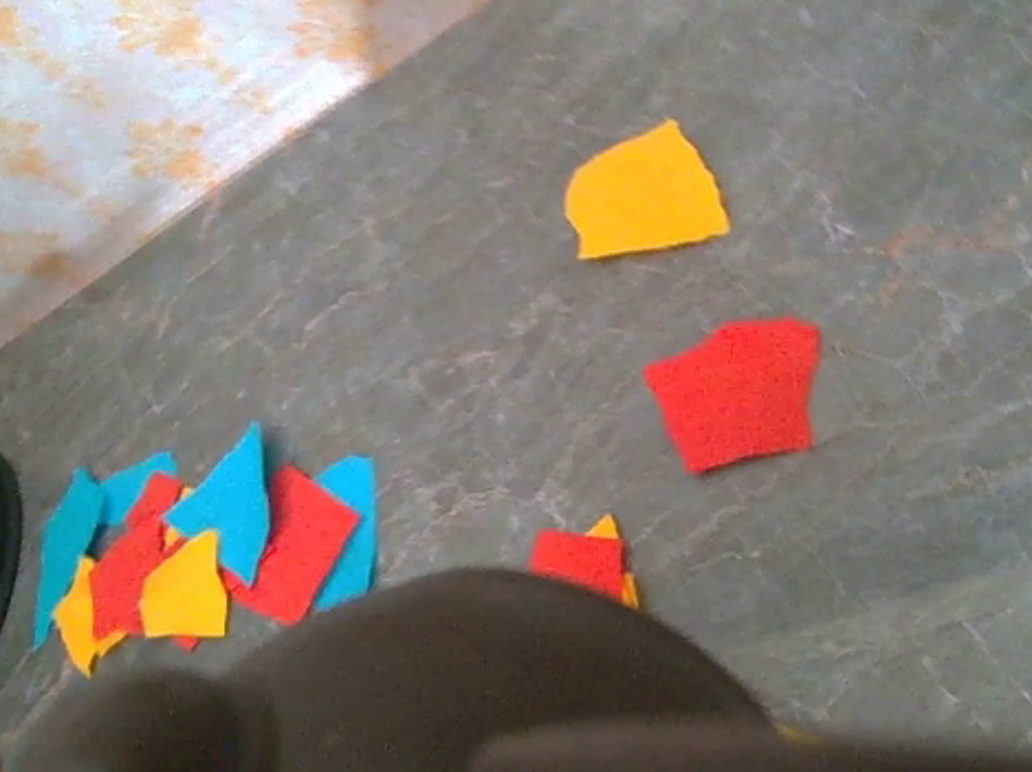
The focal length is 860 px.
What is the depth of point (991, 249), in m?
0.271
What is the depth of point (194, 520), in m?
0.427
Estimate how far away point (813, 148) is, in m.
0.321
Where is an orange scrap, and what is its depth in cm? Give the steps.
Pixel: (645, 194)
Endpoints: (569, 219), (711, 172)
Span in the image = sqrt((711 - 569)**2 + (219 - 172)**2) = 150 px
True span ~ 6.2 cm
Depth = focal length * true span / span in the image = 860 * 6.2 / 150 = 35.5 cm
